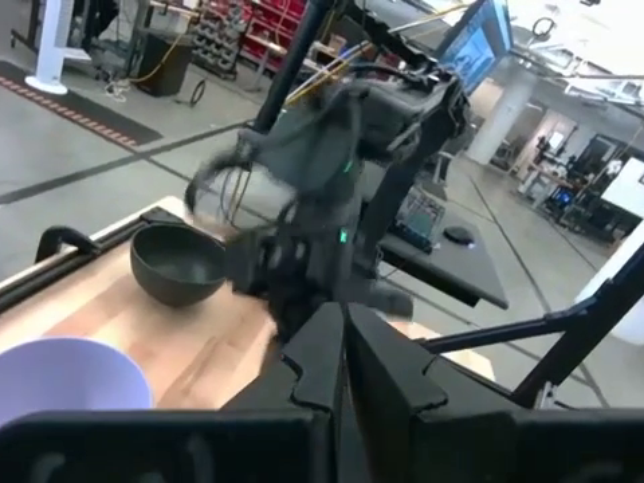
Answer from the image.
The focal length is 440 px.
<question>How far off is the surface at column 95, row 62 from whoever took this picture in m? Leave out the unit.</question>
<answer>3.88</answer>
<question>In three-dimensional space, how far apart are the surface at column 303, row 61 and the surface at column 95, row 62 in m? Leave out the unit.</question>
<answer>3.66</answer>
<question>distance from camera to the surface at column 535, row 27 in m? Leave out the unit.</question>
<answer>4.34</answer>
<question>Compute the norm of the vector from the surface at column 588, row 152 to the surface at column 478, row 20. [m] Leave out the unit.</question>
<answer>4.27</answer>
<question>Looking at this photo, what's the depth of the surface at column 588, row 152 in m? Leave out the unit.</question>
<answer>4.56</answer>
<question>At what distance from the camera does the surface at column 89, row 120 appear in m? Leave out the unit.</question>
<answer>3.23</answer>
